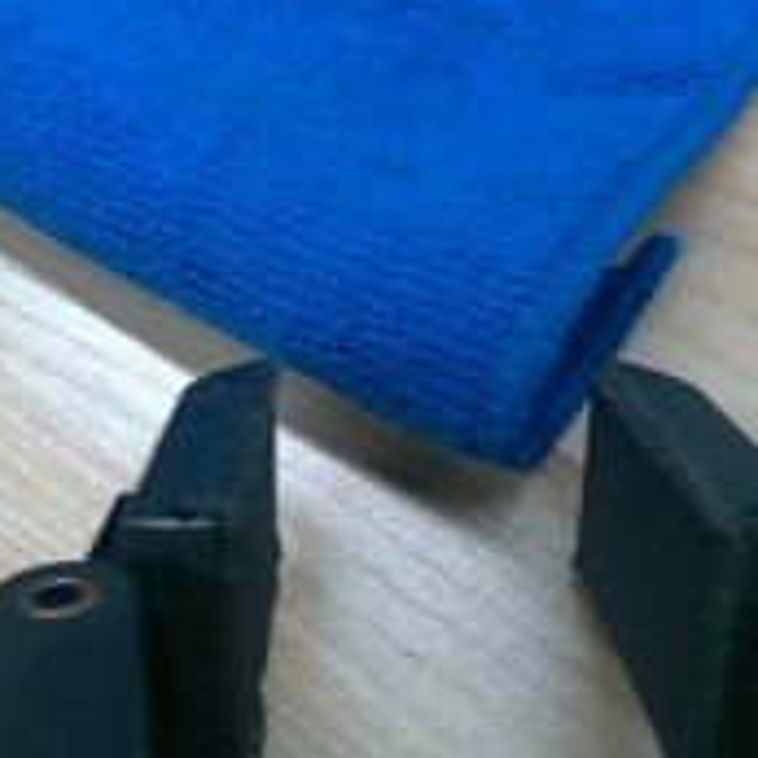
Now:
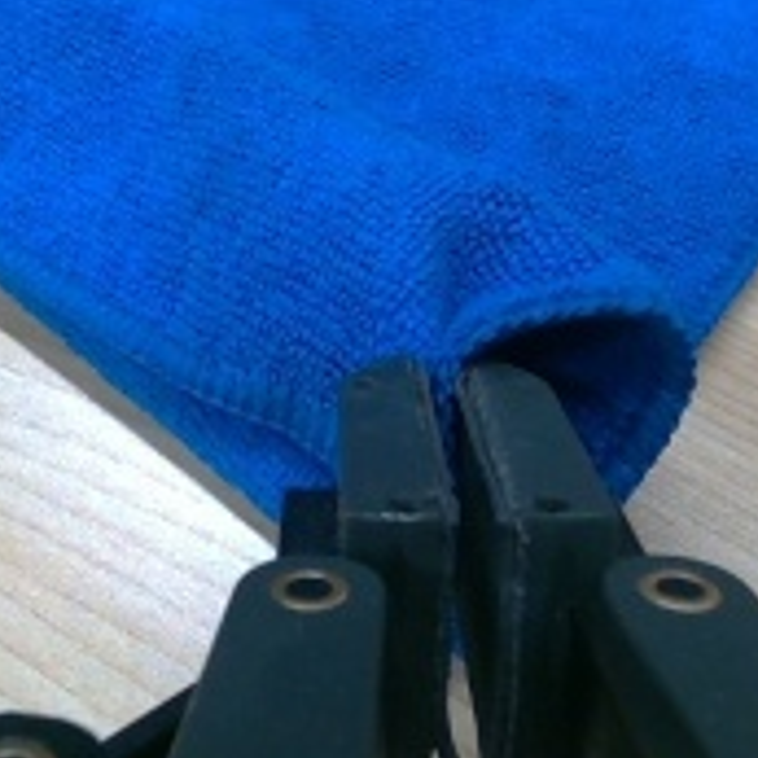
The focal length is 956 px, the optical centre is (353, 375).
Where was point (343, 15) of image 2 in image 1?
out of view
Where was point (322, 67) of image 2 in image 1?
out of view
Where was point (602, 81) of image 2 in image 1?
out of view
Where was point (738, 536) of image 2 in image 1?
out of view
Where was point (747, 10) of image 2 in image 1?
out of view
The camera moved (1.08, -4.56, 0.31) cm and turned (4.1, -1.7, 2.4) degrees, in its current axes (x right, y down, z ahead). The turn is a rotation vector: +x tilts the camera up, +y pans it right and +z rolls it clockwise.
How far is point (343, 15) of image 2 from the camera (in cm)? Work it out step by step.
Match in image 1: out of view, so can't triangulate
Depth by eye ≈ 19.4 cm
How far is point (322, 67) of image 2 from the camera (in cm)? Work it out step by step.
Match in image 1: out of view, so can't triangulate
Depth by eye ≈ 18.7 cm
